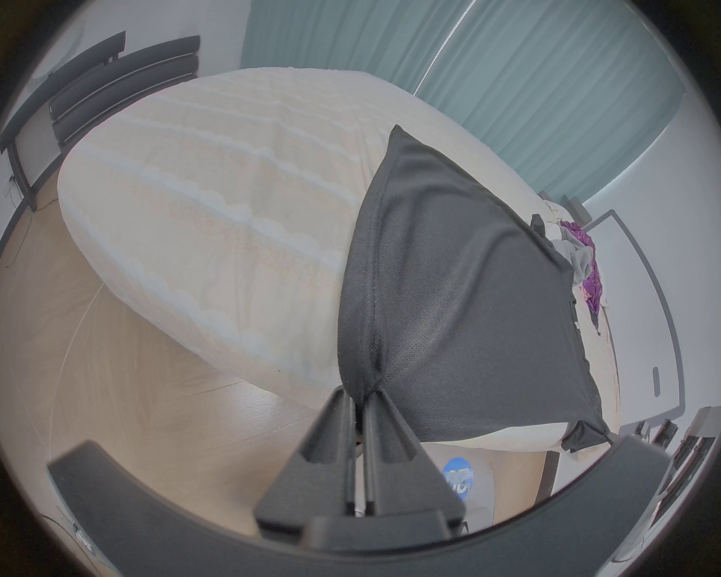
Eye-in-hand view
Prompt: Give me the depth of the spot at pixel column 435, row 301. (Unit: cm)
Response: 15.6

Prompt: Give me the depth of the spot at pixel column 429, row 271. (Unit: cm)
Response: 16.9

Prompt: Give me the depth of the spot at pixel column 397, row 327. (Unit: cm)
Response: 13.6

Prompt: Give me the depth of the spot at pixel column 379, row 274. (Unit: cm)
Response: 14.5

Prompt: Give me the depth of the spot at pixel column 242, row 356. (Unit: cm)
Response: 11.1

